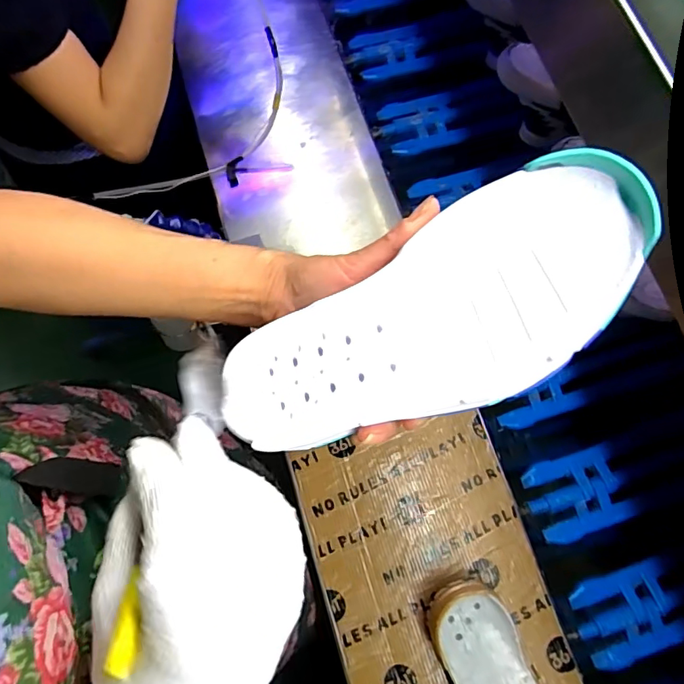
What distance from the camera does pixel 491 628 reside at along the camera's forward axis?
51.4cm

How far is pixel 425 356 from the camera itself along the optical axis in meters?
0.271

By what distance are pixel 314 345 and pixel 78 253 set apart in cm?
15.3

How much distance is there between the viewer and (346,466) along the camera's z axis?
1.922ft

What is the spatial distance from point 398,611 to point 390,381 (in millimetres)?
382

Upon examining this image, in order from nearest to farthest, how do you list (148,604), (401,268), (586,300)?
(148,604), (586,300), (401,268)

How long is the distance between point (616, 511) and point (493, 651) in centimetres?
23.3

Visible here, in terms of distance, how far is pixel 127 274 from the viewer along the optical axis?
0.314 metres

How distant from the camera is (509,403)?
0.644 meters

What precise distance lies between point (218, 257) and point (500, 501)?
0.435 m

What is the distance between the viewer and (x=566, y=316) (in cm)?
23.5

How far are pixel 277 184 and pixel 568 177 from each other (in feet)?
1.791

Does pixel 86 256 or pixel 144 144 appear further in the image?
pixel 144 144

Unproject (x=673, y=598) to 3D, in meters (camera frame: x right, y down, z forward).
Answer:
(0.385, 0.298, 0.580)

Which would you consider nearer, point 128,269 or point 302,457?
point 128,269

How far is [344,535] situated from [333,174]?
47.6 cm

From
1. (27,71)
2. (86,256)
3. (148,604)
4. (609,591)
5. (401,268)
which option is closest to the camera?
(148,604)

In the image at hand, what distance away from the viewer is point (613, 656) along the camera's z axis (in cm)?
56.9

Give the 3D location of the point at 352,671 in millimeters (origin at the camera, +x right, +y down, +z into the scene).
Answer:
(11, 350, 532)

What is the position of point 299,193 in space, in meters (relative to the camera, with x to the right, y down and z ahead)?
(-0.060, -0.211, 0.714)

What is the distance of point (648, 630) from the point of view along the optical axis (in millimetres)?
575

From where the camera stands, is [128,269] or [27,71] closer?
[128,269]

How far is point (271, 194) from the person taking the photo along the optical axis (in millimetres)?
716
